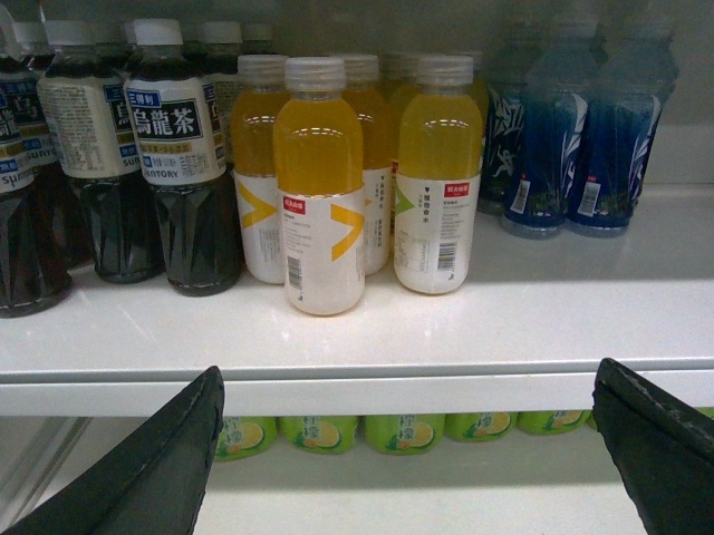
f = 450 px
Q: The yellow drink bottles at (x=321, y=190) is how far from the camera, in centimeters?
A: Depth: 30.1 centimeters.
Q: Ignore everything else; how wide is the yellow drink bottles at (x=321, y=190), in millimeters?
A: 60 millimeters wide.
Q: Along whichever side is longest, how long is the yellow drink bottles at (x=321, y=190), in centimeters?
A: 18.3 centimeters, roughly.
